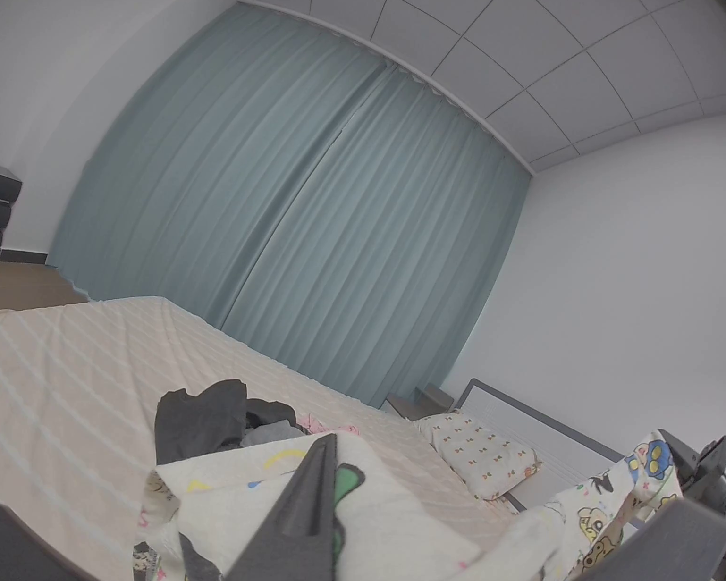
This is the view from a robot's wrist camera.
depth from camera for the surface at (177, 341)
Report lengths in feet.
=> 2.4 feet
Find the distance between the surface at (461, 156) and the camera. Report lengths in feet.
=> 6.1 feet
Work out whether the surface at (543, 171) or the surface at (346, 411) is the more distant one.
=> The surface at (543, 171)
Pick the nearer of the surface at (511, 490) and the surface at (140, 252).
=> The surface at (511, 490)
Estimate depth: the surface at (231, 267). Report lengths in feet.
=> 4.6 feet
What's the 3D distance the surface at (231, 267) to the surface at (177, 341) (feet)?
=> 2.5 feet
